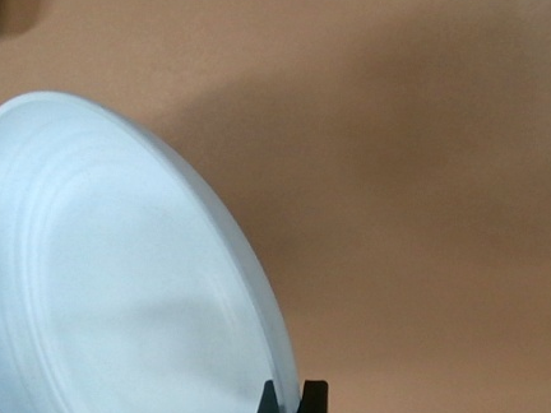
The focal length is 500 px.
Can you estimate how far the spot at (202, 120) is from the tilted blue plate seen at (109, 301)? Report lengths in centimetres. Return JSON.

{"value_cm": 23.2}

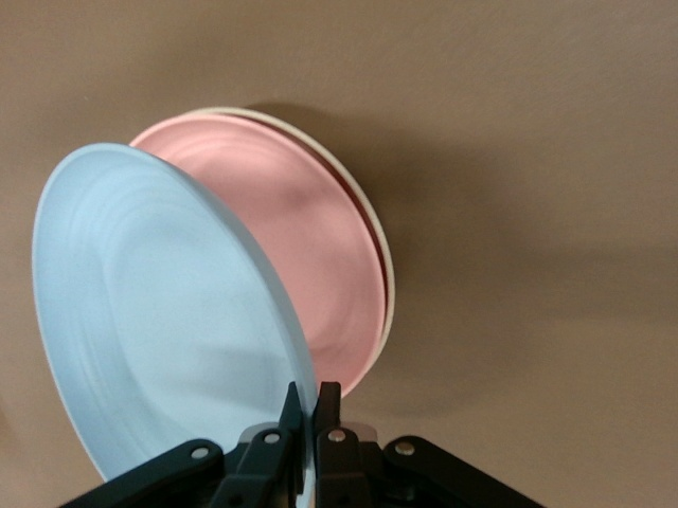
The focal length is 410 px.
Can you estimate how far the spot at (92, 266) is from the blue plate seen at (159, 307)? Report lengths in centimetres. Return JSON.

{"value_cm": 4.5}

